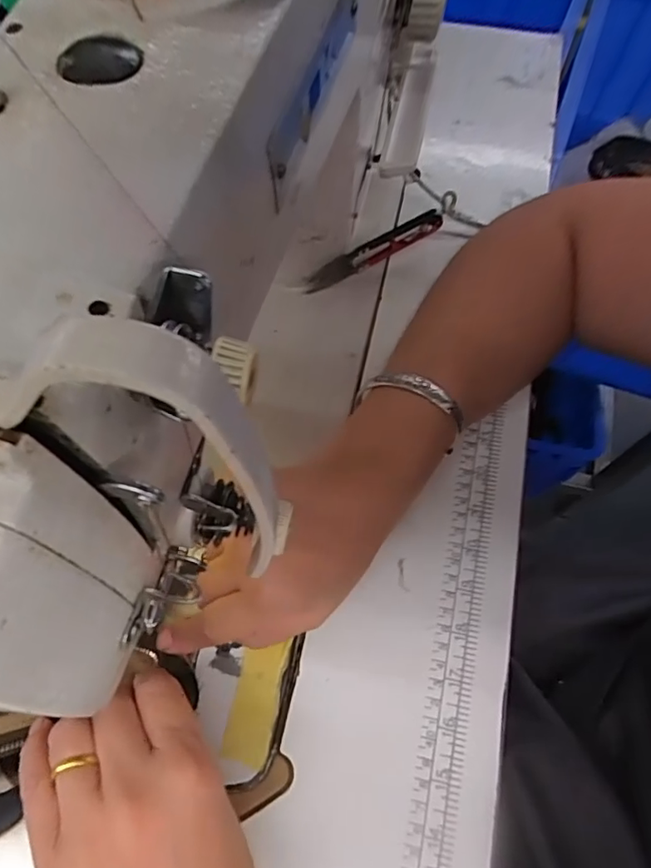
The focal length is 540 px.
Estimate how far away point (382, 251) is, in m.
0.393
